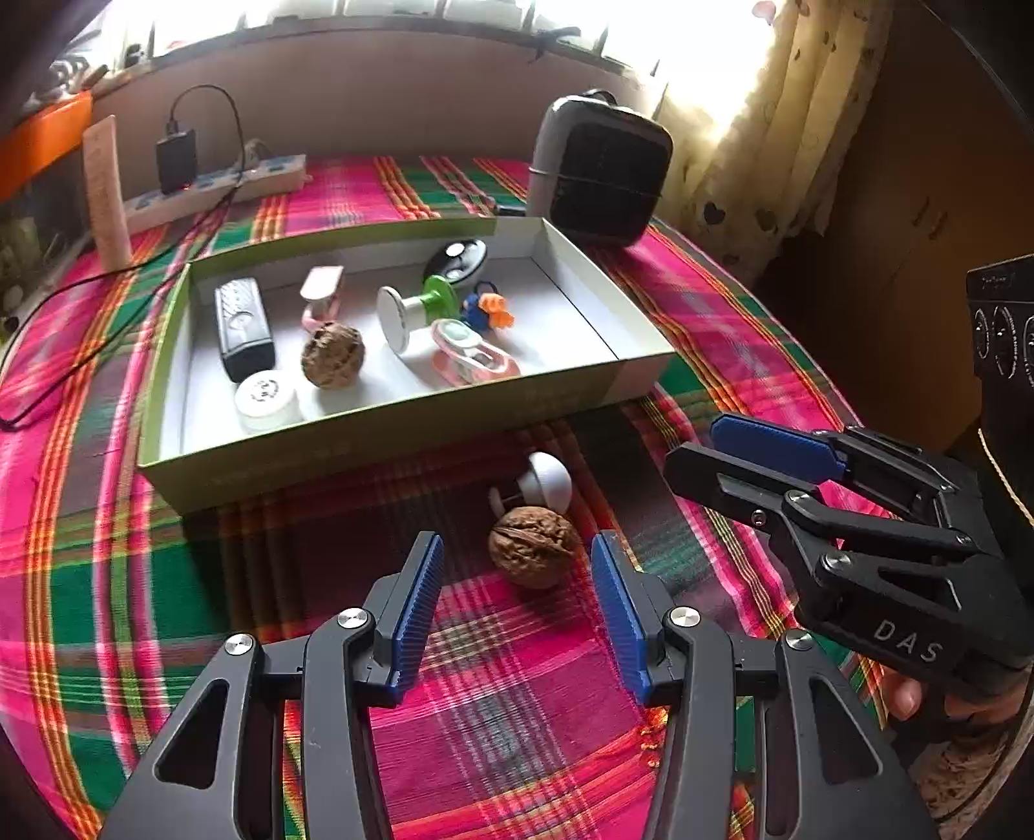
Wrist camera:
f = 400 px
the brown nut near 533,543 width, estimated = 2.9 centimetres.
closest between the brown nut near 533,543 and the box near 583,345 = The brown nut.
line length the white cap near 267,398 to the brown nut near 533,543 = 11.6 centimetres.
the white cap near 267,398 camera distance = 13.5 centimetres.
